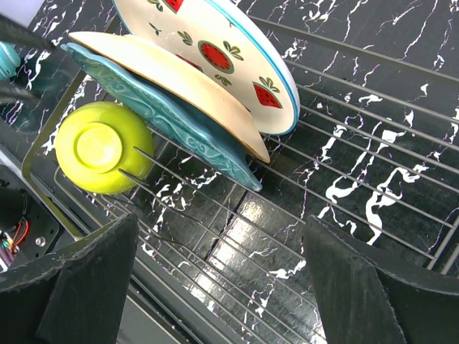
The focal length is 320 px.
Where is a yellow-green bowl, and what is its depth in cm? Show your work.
Position in the image: (99, 136)
Opposite edges: (75, 110), (134, 185)
Size in the image = sqrt((134 - 75)**2 + (185 - 110)**2) = 95 px
Actual size ~ 10.1 cm
Depth = focal length * actual size / size in the image = 320 * 10.1 / 95 = 34.0 cm
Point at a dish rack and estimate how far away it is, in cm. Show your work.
Position in the image: (221, 238)
Opposite edges: (196, 297), (341, 77)
Size in the image = sqrt((341 - 196)**2 + (297 - 77)**2) = 263 px
Actual size ~ 29.2 cm
Depth = focal length * actual size / size in the image = 320 * 29.2 / 263 = 35.5 cm
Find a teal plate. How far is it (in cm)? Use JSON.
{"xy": [177, 118], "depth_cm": 19.7}
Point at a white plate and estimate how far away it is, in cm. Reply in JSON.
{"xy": [189, 19], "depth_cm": 26.3}
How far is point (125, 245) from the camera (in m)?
0.13
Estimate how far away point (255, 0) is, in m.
0.43
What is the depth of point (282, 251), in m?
0.33
